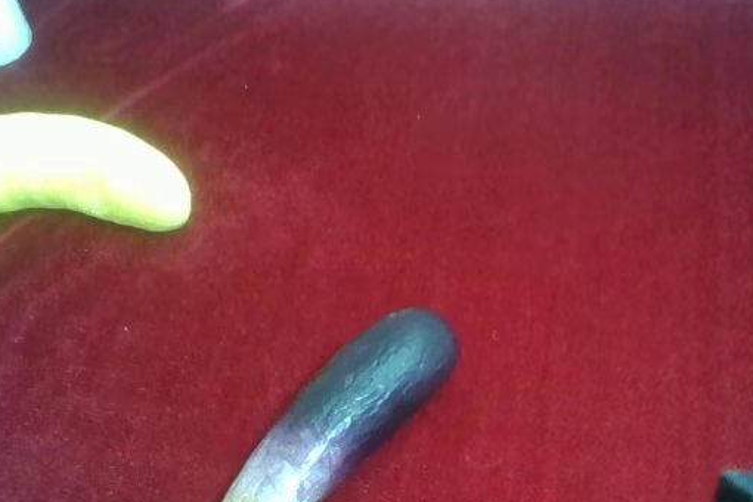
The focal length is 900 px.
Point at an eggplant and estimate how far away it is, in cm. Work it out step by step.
Location: (329, 440)
Opposite edges: (280, 419), (342, 480)
Size in pixels = sqrt((342 - 280)^2 + (480 - 419)^2) = 87 px
True size ≈ 3.5 cm
Distance from the camera = focal length * true size / size in pixels = 900 * 3.5 / 87 = 36.2 cm
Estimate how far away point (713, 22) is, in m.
0.55
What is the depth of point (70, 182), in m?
0.46
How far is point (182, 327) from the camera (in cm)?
43.5
